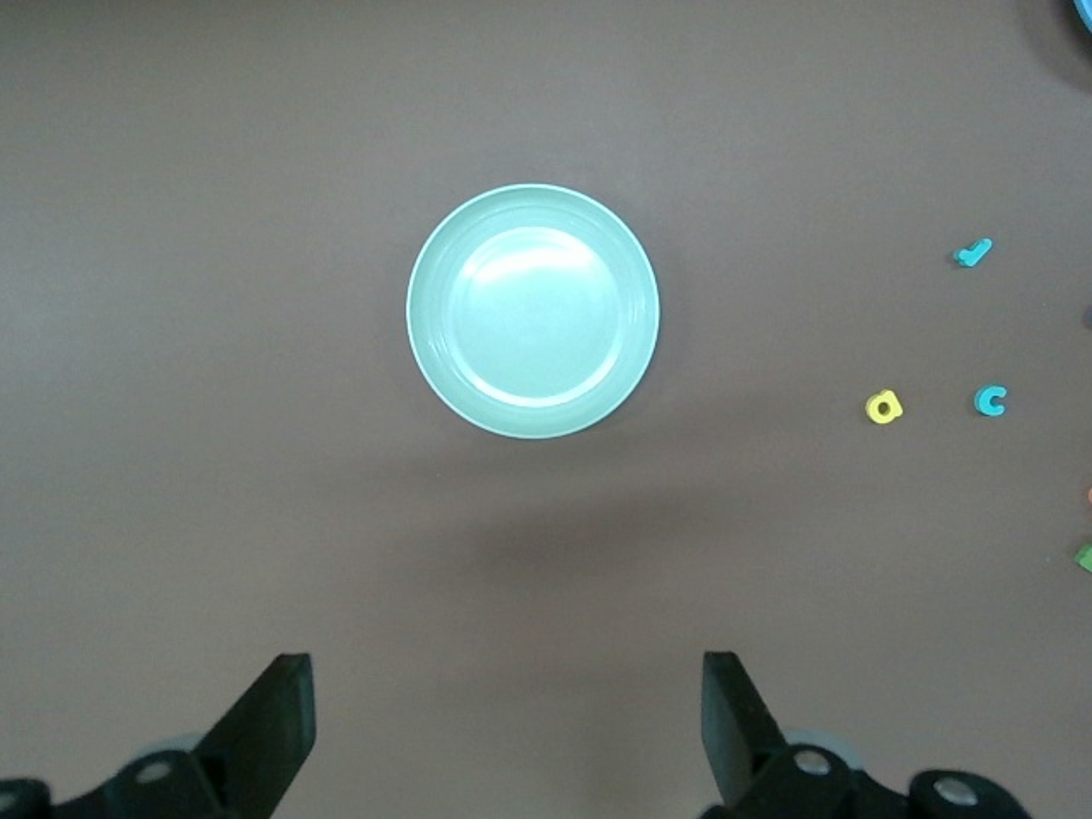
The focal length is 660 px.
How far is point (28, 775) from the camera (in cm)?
62.0
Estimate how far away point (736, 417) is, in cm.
55.1
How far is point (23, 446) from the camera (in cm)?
56.7
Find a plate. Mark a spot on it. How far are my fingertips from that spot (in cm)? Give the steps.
Where the fingertips would meet: at (509, 666), depth ~ 16.4 cm
Plate: at (533, 302), depth ~ 53.2 cm
Forward = object depth - fingertip depth = 53.2 - 16.4 = 36.8 cm
Right of the fingertips ~ -0.4 cm
Down from the fingertips ~ -15.4 cm
Distance = sqrt(forward**2 + right**2 + down**2) = sqrt(36.8**2 + (-0.4)**2 + (-15.4)**2) = 39.9 cm
